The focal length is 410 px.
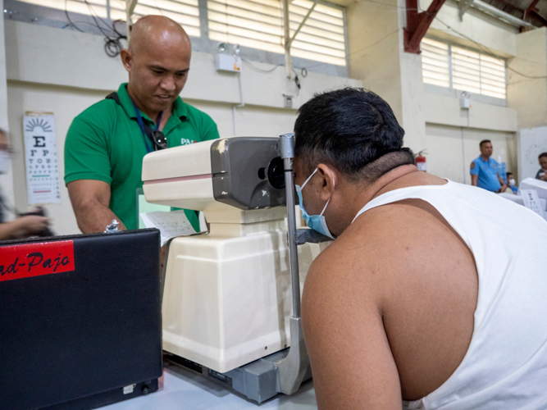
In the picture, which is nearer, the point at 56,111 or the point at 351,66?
the point at 56,111

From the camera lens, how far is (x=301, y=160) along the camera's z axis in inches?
33.2

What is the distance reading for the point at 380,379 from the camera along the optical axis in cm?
57

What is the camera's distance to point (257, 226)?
2.98 ft

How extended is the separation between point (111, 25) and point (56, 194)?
142 cm

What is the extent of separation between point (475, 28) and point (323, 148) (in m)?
7.05

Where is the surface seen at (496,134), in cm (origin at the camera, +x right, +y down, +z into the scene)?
(413, -130, 760)

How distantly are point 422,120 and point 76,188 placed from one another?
4.74m

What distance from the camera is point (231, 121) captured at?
405 cm

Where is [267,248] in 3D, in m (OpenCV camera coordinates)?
(-0.01, 0.09, 0.89)

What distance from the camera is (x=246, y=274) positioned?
2.72ft

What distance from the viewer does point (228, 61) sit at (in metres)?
3.80

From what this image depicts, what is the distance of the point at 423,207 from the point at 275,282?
35cm

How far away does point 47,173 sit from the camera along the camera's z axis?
2969 mm

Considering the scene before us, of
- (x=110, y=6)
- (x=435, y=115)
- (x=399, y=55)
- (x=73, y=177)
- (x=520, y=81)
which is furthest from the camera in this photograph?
(x=520, y=81)

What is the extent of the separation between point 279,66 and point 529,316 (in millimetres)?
4039

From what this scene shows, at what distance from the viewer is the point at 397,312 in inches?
23.8

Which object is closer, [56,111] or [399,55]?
[56,111]

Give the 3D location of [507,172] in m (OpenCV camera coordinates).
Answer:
(4.47, -0.62, 7.86)

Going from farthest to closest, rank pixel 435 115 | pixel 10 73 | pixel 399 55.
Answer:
pixel 435 115 > pixel 399 55 > pixel 10 73

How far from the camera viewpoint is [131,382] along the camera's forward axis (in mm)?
757

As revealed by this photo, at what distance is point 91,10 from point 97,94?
0.67 metres

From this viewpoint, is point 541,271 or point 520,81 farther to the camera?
point 520,81
